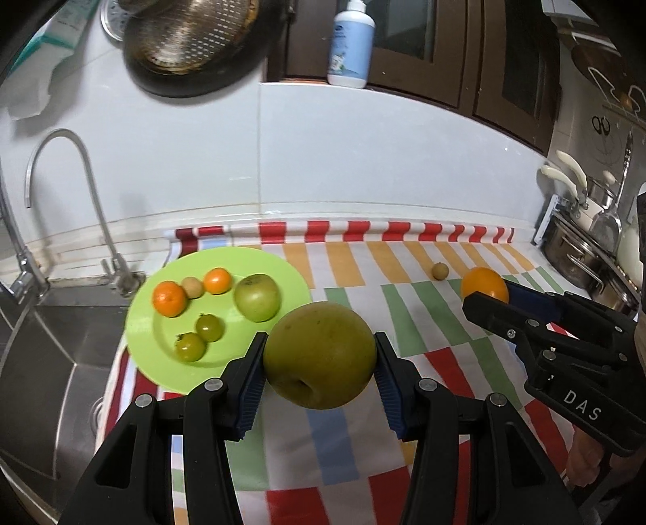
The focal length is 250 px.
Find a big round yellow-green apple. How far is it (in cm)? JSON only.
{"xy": [320, 355], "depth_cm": 8.8}
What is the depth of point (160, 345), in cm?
21.5
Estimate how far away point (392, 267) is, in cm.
37.2
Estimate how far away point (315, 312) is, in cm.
10.1
